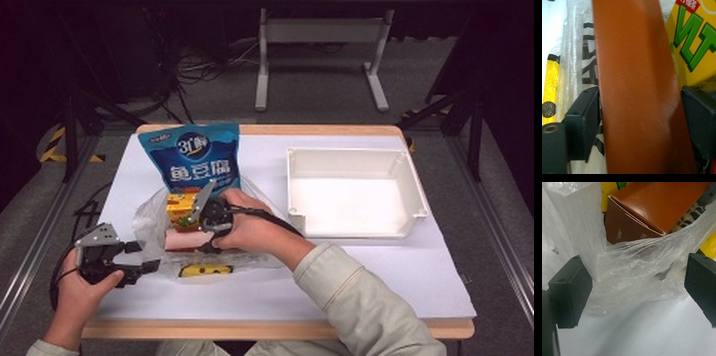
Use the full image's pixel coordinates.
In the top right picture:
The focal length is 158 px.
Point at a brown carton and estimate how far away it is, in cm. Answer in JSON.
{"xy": [635, 91], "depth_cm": 8.4}
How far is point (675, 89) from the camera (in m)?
0.09
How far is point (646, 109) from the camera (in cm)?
8.2
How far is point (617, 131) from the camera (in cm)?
7.8
